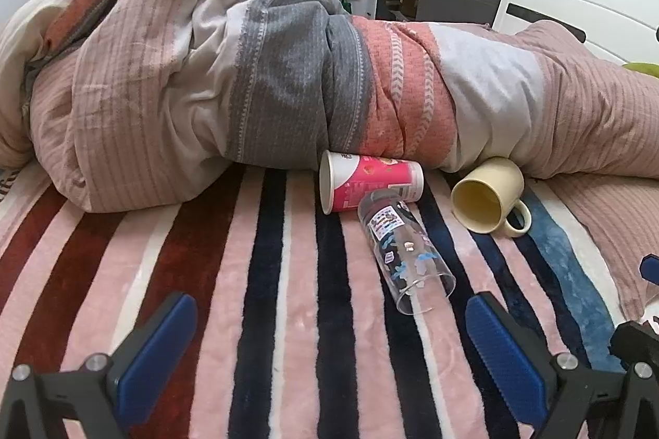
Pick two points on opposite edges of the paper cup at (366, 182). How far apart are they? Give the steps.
Actual size ≈ 13.3 cm
Endpoints: (319, 182), (423, 182)
Apparent size = 423 - 319 = 104 px
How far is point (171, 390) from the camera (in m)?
0.21
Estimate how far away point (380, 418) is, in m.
0.21
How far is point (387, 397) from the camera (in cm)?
22.7
